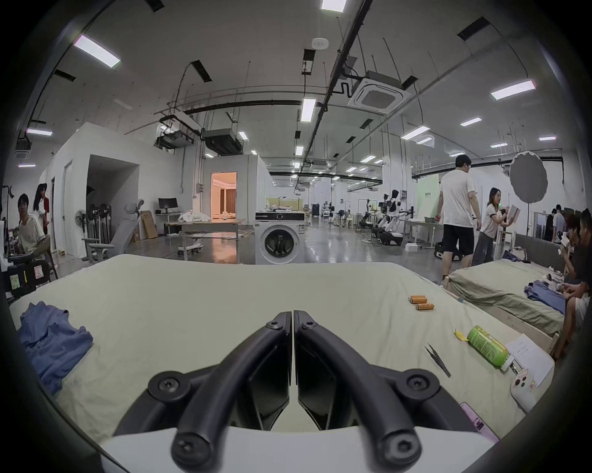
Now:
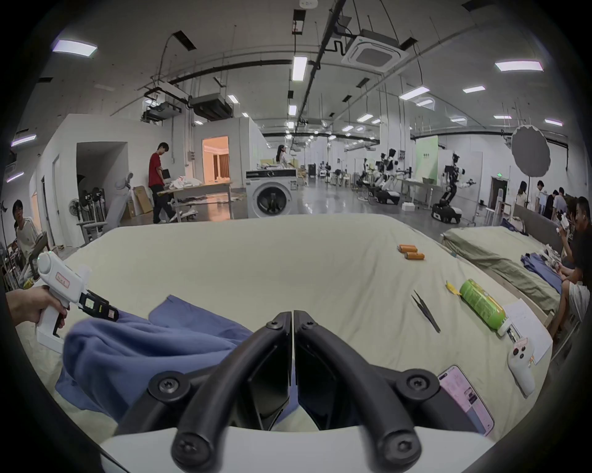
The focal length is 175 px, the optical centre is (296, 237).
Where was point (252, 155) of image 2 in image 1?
[259, 192]
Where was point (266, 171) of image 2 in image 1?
[276, 213]
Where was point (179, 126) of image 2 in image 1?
[190, 157]
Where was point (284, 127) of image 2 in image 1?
[290, 166]
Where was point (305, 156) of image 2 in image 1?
[308, 196]
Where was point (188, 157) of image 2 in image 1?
[197, 189]
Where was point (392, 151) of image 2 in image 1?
[395, 192]
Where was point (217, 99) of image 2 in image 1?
[228, 134]
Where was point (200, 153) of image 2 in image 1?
[208, 186]
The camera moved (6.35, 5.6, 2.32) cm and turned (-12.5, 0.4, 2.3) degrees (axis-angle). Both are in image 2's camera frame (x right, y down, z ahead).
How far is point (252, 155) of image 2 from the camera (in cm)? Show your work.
Match in image 1: (259, 192)
Lens distortion: too large to triangulate
Depth by eye ≈ 642.7 cm
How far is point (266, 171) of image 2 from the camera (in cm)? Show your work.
Match in image 1: (276, 213)
Lens distortion: small
Without the rotation = (276, 213) rotated by (12.5, -0.4, -2.3) degrees = (272, 173)
Parallax in x = 272 − 266 = 6 px, too small to triangulate
Depth by eye ≈ 186.8 cm
